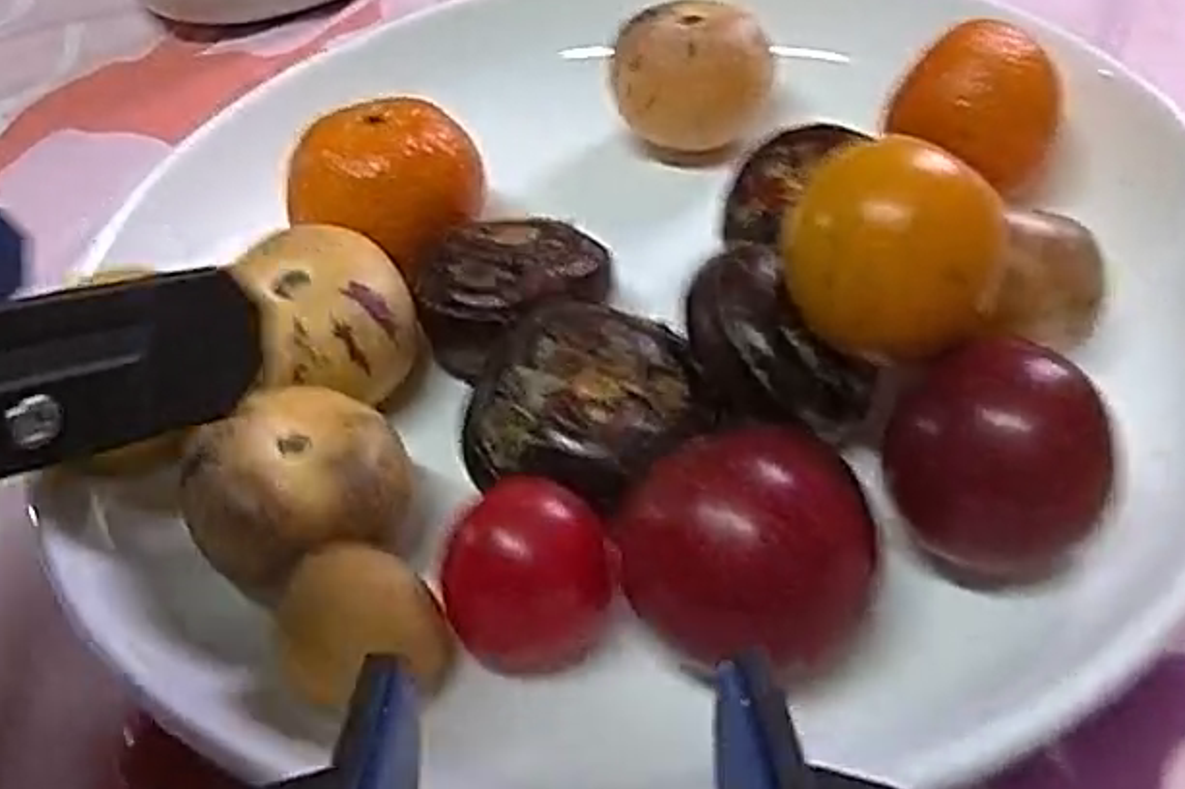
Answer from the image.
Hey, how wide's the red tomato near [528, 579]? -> 28 mm
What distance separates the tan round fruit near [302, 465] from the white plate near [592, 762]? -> 70 mm
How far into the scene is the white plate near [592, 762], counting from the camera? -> 182 mm
